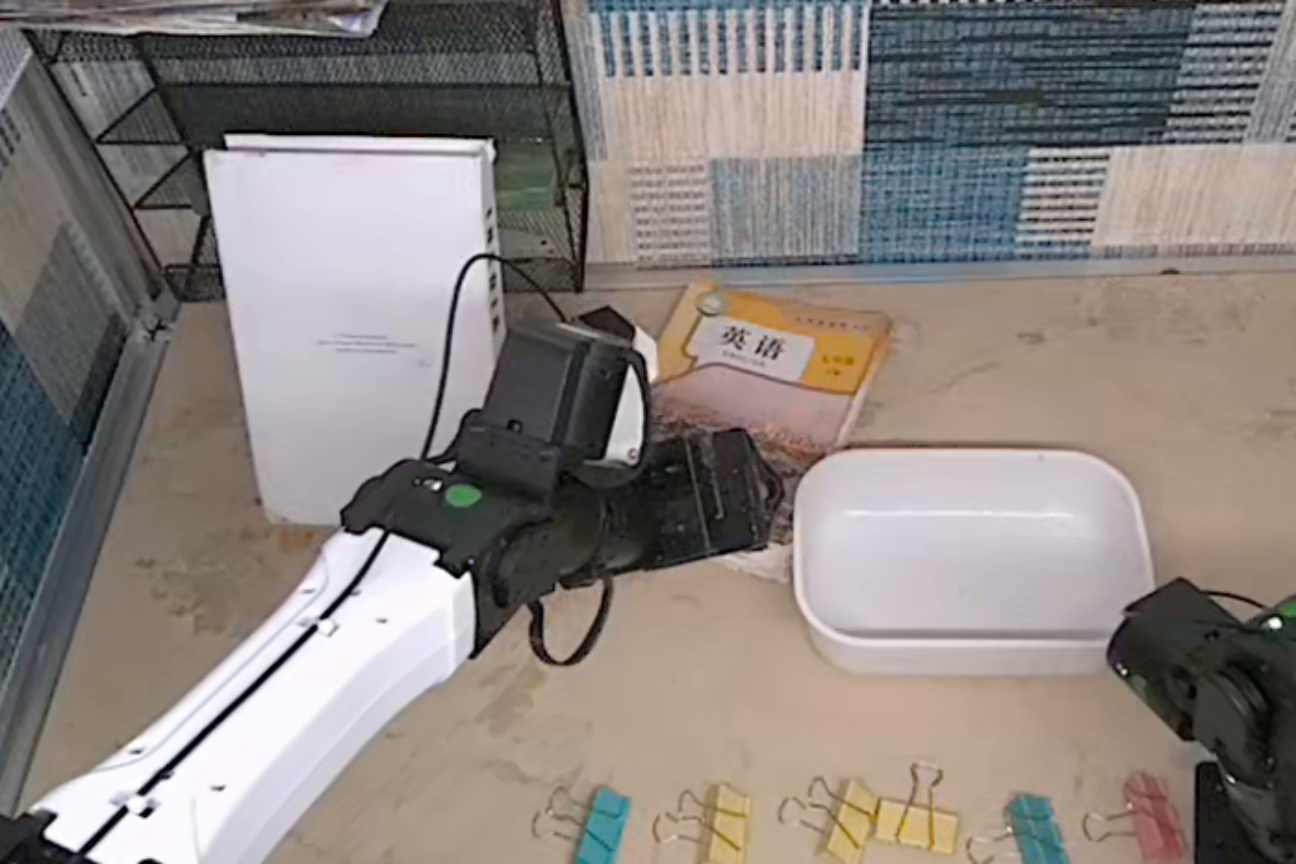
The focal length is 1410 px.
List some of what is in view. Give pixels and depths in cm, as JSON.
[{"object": "black wire mesh shelf", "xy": [471, 50], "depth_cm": 110.0}]
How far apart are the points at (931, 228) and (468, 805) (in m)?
0.623
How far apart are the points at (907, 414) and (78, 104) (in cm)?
69.6
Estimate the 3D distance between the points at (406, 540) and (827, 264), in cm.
73.2
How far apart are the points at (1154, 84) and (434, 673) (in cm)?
80.8
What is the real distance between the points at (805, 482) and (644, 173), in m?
0.334
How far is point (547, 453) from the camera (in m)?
0.647
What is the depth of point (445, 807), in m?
0.934
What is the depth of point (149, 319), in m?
1.243
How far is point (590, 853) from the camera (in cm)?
89.4
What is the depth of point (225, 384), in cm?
94.6
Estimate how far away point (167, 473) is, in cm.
111.2
